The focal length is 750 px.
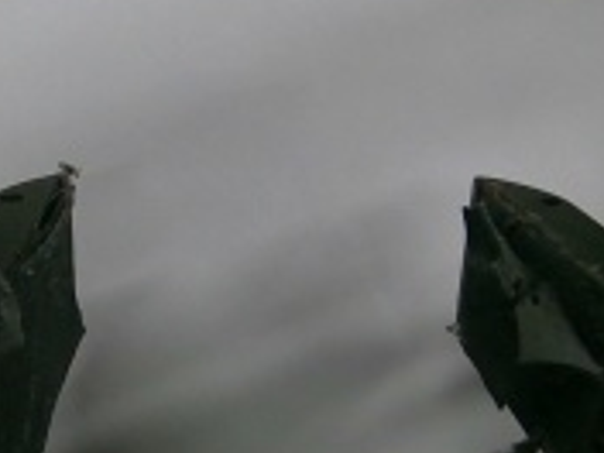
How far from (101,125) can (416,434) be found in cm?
7.4

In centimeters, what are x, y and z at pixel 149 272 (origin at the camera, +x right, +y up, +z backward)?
(-2.5, -0.8, -12.2)

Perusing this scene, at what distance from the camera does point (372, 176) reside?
0.455 ft

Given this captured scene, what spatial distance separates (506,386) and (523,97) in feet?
0.255

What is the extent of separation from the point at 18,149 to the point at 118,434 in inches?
2.01

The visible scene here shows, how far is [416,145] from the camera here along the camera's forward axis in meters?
0.144

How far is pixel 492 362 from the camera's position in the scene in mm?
96

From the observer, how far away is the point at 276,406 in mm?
120

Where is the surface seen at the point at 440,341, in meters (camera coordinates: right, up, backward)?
(0.023, -0.019, -0.131)

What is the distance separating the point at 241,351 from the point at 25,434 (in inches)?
1.93

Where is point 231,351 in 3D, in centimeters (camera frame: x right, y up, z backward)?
(-1.2, -2.0, -12.1)

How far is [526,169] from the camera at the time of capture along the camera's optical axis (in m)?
0.148

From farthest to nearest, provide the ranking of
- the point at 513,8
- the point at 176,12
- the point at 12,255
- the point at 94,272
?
the point at 513,8
the point at 176,12
the point at 94,272
the point at 12,255

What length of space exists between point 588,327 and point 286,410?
5.5cm

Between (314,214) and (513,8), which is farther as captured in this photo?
(513,8)

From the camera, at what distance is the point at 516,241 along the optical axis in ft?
0.297

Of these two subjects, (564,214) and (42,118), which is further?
(42,118)

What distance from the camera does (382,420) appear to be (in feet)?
0.404

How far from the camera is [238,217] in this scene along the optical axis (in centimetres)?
12.9

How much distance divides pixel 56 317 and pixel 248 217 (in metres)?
0.049

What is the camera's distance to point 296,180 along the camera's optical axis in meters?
0.135

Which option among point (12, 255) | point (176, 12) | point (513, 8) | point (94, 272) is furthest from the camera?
point (513, 8)

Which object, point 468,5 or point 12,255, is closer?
point 12,255
